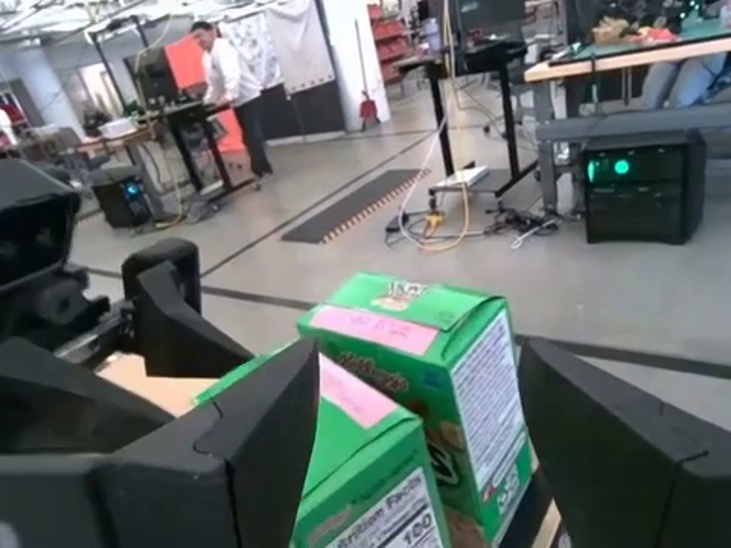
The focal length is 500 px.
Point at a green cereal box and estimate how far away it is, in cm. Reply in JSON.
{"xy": [419, 335], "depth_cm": 16.4}
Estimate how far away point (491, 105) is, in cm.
419.8
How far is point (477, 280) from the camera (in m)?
2.48
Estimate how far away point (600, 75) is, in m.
2.70
